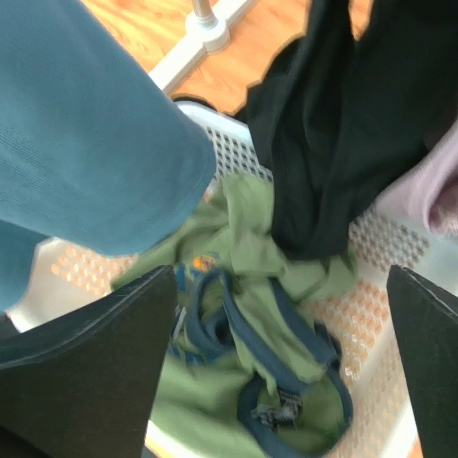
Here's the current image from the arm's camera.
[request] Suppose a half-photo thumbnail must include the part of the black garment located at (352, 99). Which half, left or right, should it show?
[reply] Right.
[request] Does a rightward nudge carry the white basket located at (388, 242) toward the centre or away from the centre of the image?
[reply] Away from the centre.
